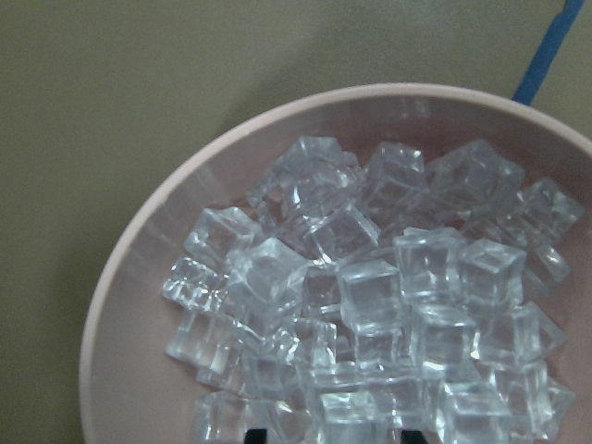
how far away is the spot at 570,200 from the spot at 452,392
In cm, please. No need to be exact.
8
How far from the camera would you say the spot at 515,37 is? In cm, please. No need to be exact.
21
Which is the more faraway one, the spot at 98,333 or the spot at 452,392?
spot at 452,392
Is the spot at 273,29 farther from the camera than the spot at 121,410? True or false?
True.
